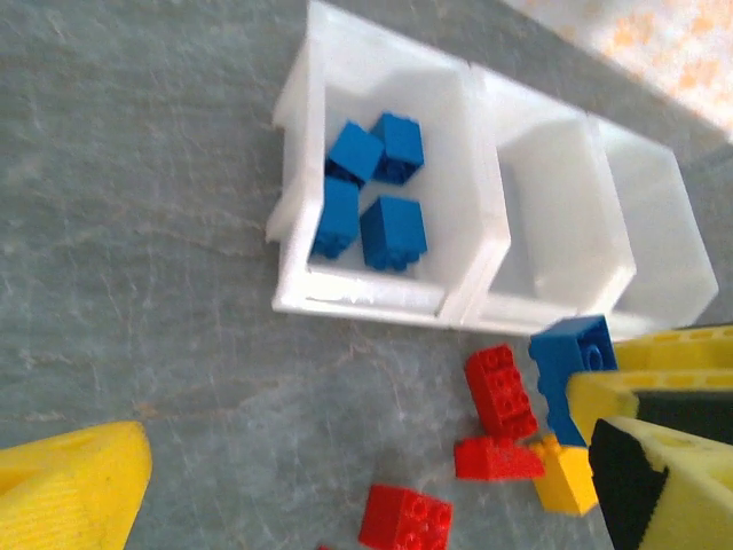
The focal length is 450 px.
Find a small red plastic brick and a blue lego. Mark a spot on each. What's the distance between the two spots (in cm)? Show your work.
Small red plastic brick: at (403, 518), depth ~ 22.8 cm
Blue lego: at (403, 157), depth ~ 31.9 cm
Gap in the image plane ~ 20.8 cm
Depth gap = 31.9 - 22.8 = 9.1 cm
Total distance = sqrt(gap in the image plane**2 + depth gap**2) = sqrt(20.8**2 + 9.1**2) = 22.7 cm
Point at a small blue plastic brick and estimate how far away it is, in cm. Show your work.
Location: (393, 229)
Opposite edges: (389, 196), (397, 270)
Size in the image = sqrt((397 - 389)**2 + (270 - 196)**2) = 74 px
True size ~ 5.1 cm
Depth = focal length * true size / size in the image = 450 * 5.1 / 74 = 31.0 cm
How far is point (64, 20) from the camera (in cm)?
27.7
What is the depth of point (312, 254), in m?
0.295
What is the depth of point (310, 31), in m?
0.259
